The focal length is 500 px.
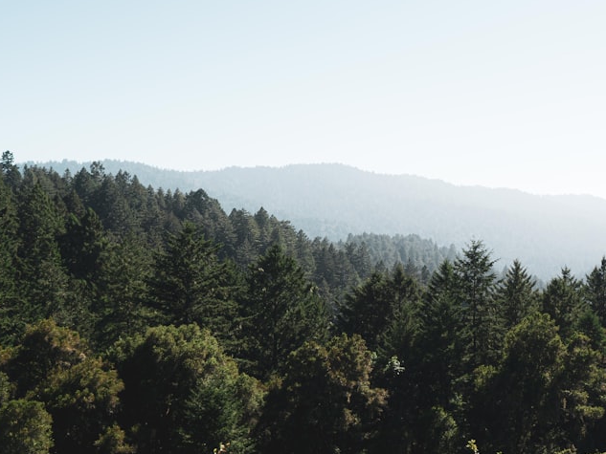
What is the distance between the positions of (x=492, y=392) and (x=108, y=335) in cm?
3036

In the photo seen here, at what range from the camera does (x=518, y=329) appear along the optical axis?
30.4 m

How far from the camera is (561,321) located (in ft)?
120

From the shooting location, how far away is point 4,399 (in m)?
25.8

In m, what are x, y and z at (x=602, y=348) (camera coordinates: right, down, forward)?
(20.44, 8.28, 33.86)

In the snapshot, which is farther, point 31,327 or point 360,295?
point 360,295

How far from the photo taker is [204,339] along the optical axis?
1093 inches

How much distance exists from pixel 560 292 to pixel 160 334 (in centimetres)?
2898

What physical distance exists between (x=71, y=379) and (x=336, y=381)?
1366 cm

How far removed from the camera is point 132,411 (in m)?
26.3

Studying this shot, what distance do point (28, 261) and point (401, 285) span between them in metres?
38.2

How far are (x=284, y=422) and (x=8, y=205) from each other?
5029 cm

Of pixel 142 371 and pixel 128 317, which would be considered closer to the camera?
pixel 142 371

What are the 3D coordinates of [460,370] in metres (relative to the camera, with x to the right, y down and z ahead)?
(9.99, 9.11, 31.78)

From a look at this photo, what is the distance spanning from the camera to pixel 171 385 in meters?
26.5

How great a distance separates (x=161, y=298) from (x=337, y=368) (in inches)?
605

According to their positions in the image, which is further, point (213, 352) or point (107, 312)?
point (107, 312)

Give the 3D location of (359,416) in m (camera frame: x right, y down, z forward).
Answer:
(3.21, 10.70, 28.51)

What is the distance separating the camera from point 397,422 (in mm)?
29178

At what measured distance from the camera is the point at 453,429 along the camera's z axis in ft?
92.0

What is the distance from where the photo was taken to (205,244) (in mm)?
39154
